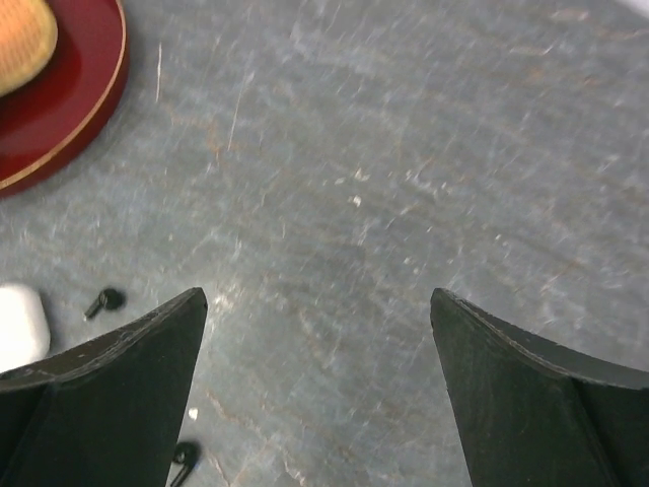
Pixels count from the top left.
the red plate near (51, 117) camera depth: 360 millimeters
the red plate lateral side relative to the gripper: left
